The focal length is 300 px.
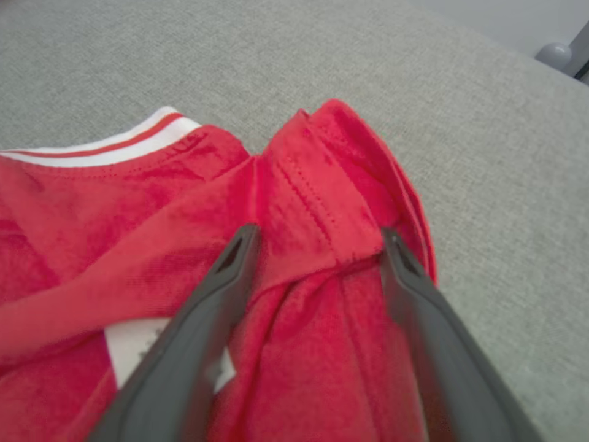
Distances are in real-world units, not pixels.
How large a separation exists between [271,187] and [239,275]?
3.8 cm

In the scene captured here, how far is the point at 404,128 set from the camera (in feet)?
0.454

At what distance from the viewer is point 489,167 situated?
5.04 inches

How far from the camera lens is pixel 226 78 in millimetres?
153

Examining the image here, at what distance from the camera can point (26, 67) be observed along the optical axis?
16.3 centimetres

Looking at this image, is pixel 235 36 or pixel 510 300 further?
pixel 235 36

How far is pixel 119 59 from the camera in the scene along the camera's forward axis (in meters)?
0.162

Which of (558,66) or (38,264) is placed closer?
(38,264)

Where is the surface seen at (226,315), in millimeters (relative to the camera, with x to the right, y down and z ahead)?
(-18, 25, 81)

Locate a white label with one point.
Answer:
(126, 350)

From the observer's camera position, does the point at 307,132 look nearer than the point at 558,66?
Yes

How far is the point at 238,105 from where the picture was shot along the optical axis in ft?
0.476

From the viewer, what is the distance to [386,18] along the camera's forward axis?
18.6cm

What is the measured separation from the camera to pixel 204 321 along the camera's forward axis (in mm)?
73

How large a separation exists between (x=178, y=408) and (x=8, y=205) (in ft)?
0.348

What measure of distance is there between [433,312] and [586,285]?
3.41 inches

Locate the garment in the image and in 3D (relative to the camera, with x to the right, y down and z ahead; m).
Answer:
[51, 234], at (-0.083, 0.005, 0.107)

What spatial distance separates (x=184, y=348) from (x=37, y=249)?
0.076 metres

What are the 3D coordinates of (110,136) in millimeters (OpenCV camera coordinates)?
(-81, -37, 136)
